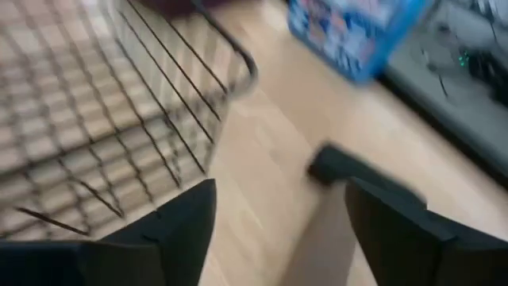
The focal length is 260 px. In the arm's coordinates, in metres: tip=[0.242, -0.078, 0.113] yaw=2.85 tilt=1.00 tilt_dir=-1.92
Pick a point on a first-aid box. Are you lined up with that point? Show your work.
First-aid box: pixel (352, 30)
Where the gripper would land, going straight down: (255, 255)
Offset right in the picture ≈ 0.110 m
Offset up in the picture ≈ 0.244 m
Picture right, in the arm's axes = (cos(yaw), sin(yaw)) = (cos(2.85), sin(2.85)) = (-0.958, 0.287)
Picture up, in the arm's axes = (-sin(yaw), cos(yaw)) = (-0.287, -0.958)
Move = offset right * picture right + offset up * picture up = 0.110 * (-0.958, 0.287) + 0.244 * (-0.287, -0.958) = (-0.175, -0.202) m
Target = tip + move = (0.242, -0.078) + (-0.175, -0.202) = (0.067, -0.280) m
Distance to move = sqrt((-0.175)^2 + (-0.202)^2) = 0.267 m
Lined up (within 0.02 m)? 0.267 >= 0.02, so no
